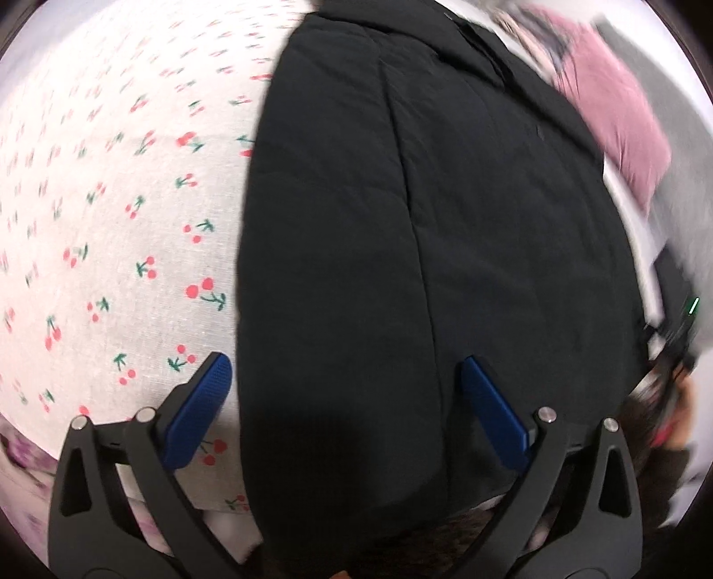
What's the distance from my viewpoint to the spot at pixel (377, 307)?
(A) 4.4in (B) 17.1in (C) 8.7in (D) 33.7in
(A) 4.4in
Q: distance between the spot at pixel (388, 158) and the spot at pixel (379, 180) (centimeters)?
1.8cm
